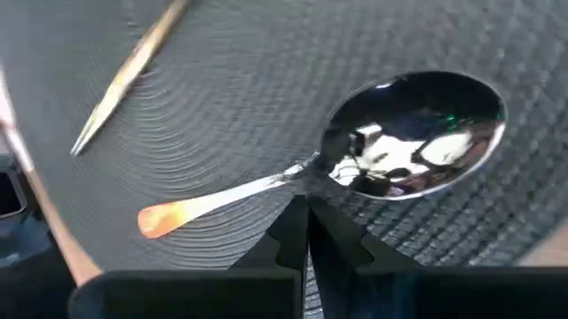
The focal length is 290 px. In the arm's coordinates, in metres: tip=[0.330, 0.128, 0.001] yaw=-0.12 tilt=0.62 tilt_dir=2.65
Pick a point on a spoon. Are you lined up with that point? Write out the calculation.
Spoon: at (390, 159)
Going straight down, the gripper lands at: (309, 209)
Error right in the picture ~ 0.029 m
Error up in the picture ~ 0.021 m
Picture right, in the arm's axes = (cos(yaw), sin(yaw)) = (cos(-0.12), sin(-0.12)) = (0.993, -0.120)
Picture up, in the arm's axes = (-sin(yaw), cos(yaw)) = (0.120, 0.993)
Move = error right * picture right + error up * picture up = 0.029 * (0.993, -0.120) + 0.021 * (0.120, 0.993) = (0.031, 0.017) m
Goal = tip + move = (0.330, 0.128) + (0.031, 0.017) = (0.361, 0.145) m
Distance to move = sqrt(0.031**2 + 0.017**2) = 0.035 m
Lined up (within 0.02 m)? 0.035 >= 0.02, so no
